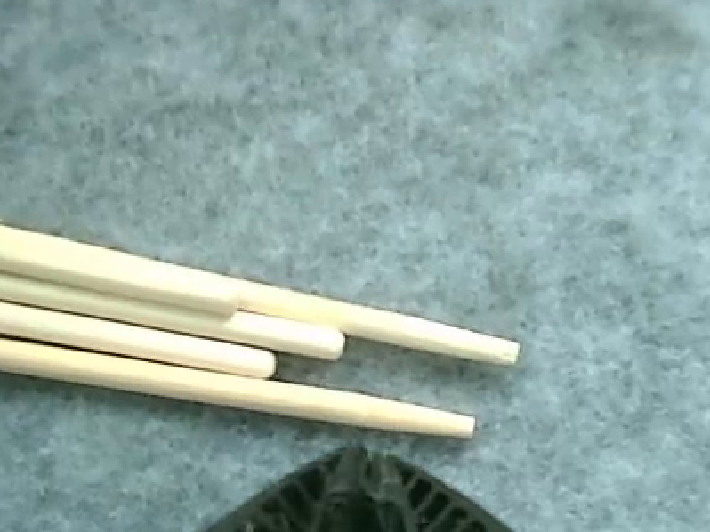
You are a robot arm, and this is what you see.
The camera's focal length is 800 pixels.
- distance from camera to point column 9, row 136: 16.7 cm
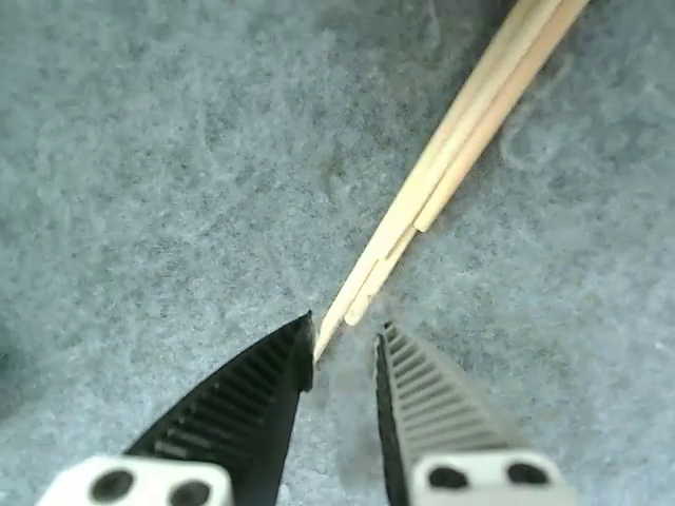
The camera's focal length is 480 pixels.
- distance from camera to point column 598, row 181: 14.7 cm
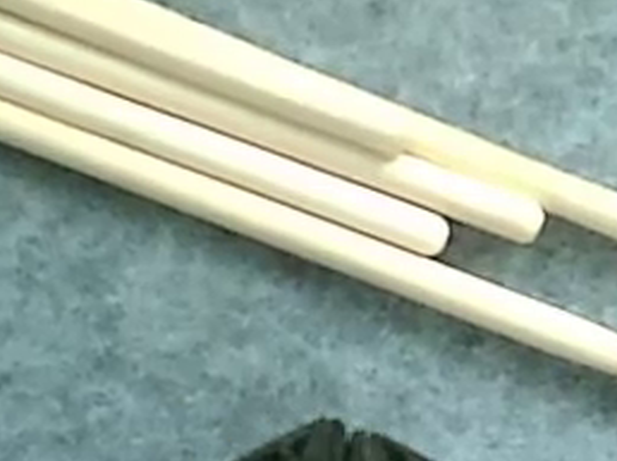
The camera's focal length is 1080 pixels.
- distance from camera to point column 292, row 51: 15.0 cm
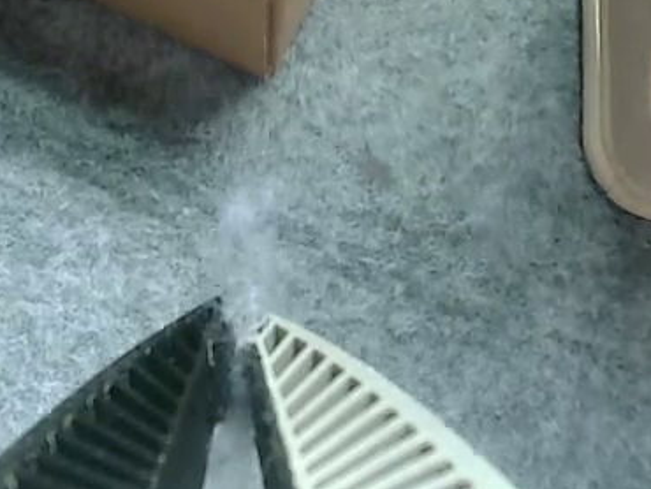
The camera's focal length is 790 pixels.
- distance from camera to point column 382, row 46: 19.5 cm
